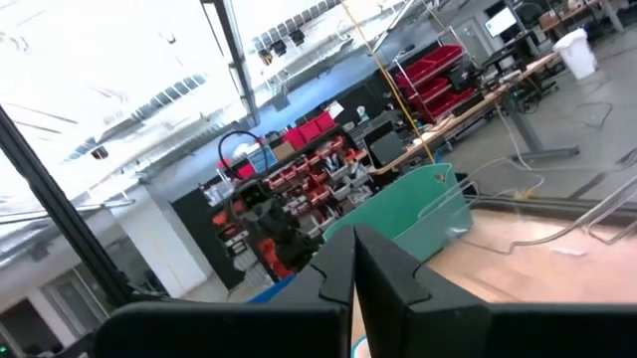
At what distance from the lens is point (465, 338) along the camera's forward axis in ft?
0.128

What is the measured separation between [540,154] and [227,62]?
11.053ft

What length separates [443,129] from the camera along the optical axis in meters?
2.496

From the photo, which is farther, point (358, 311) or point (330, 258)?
point (358, 311)

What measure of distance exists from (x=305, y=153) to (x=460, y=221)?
1.993 metres

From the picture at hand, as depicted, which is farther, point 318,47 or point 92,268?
point 318,47

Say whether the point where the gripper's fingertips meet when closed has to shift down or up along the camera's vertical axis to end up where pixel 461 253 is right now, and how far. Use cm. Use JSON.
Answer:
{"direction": "down", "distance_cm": 10.3}

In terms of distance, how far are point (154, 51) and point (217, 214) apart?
1.705 metres

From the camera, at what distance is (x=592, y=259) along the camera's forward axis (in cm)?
36.7

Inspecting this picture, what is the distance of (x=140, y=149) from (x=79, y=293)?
6.635 feet

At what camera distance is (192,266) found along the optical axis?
4628mm

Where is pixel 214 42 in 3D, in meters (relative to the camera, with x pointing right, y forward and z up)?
(-1.122, 3.395, 1.475)

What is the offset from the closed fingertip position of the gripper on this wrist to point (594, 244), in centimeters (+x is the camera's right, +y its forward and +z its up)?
(32.2, 27.9, -5.7)

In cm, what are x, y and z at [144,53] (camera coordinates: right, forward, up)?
(-168.1, 306.1, 122.9)

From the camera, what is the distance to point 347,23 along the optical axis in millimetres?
4230

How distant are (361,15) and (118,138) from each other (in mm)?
3481

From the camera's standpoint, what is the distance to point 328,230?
744 mm

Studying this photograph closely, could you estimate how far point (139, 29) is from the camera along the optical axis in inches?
110.44

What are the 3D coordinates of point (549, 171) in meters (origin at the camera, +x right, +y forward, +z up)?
(1.879, 2.623, 0.083)

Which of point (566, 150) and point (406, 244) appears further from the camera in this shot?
point (566, 150)

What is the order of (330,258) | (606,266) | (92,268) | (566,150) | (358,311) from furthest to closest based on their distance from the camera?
(566,150)
(92,268)
(358,311)
(606,266)
(330,258)

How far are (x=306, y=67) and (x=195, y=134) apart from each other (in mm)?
1794

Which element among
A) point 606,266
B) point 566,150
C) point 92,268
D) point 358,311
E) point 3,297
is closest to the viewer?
point 606,266

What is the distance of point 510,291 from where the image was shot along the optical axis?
1.306 ft

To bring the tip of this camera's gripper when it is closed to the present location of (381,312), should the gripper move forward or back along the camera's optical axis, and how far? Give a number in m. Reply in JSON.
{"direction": "back", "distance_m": 0.036}

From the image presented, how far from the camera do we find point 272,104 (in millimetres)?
4578

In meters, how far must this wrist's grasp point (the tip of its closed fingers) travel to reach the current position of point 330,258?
0.032
